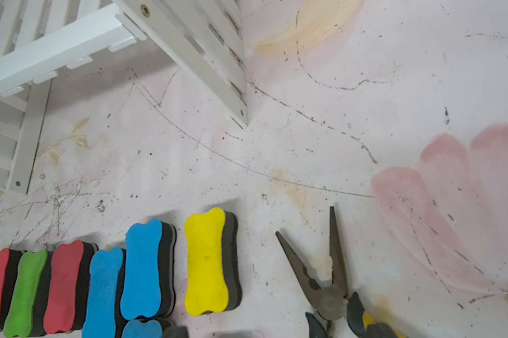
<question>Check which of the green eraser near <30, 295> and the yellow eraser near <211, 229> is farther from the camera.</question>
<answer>the green eraser</answer>
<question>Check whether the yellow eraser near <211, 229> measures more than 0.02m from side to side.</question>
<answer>yes</answer>
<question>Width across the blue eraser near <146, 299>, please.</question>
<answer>0.040m</answer>
